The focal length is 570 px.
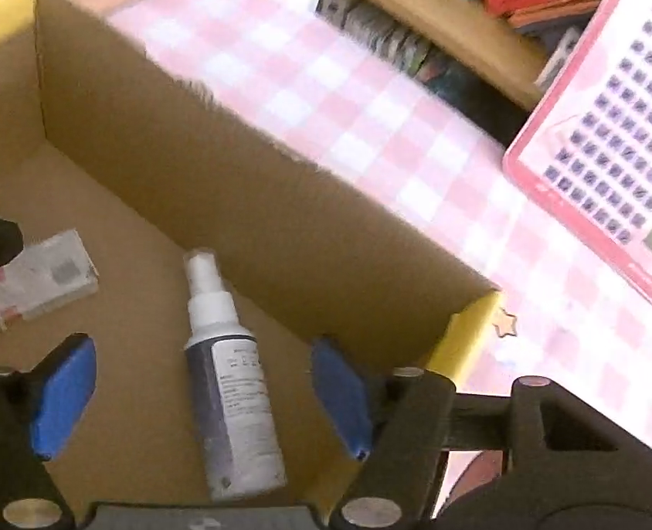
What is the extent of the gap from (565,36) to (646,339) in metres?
0.229

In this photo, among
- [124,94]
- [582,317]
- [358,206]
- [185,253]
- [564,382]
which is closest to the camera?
[358,206]

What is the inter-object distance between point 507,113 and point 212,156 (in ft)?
1.052

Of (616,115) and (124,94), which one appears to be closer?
(124,94)

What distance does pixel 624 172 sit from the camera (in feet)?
1.208

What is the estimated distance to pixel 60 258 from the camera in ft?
0.836

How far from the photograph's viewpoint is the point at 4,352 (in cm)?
23.9

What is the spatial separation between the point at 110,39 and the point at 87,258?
107 mm

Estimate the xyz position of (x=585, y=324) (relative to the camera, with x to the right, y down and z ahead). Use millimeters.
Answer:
(178, 42, 364)

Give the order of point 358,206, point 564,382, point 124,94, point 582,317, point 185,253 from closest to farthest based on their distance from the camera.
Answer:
point 358,206 < point 124,94 < point 185,253 < point 564,382 < point 582,317

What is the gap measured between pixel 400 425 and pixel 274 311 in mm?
202

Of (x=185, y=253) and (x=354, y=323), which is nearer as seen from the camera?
(x=354, y=323)

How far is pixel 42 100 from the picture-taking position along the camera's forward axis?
0.269 meters

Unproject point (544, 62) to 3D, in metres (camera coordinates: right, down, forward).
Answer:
(0.185, -0.157, 0.430)

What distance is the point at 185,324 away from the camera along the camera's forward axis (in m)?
0.274

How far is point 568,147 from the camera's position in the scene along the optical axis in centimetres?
37.7

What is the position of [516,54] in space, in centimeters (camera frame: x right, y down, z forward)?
(15.9, -16.1, 42.4)

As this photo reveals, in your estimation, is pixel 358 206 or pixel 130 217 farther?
pixel 130 217

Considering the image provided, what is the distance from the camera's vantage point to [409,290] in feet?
0.708

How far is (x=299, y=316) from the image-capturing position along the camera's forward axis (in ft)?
0.894

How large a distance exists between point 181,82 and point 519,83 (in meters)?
0.295

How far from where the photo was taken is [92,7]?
348mm

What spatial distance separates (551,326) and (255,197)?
0.225 metres
